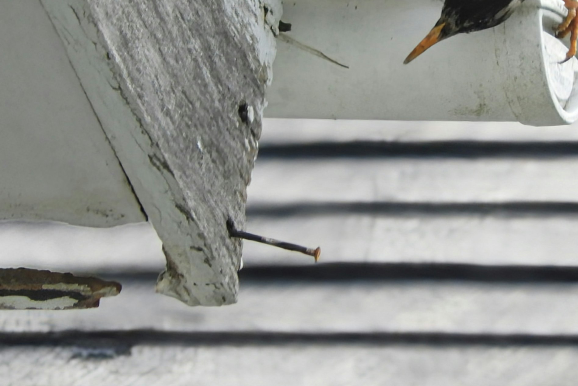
Query: What distance is the protruding nail from the camera at (centimetres)?
Result: Roughly 114.8 cm.
Query: Quick check: width of the protruding nail (centimetres)?
Result: 0.6 cm wide.
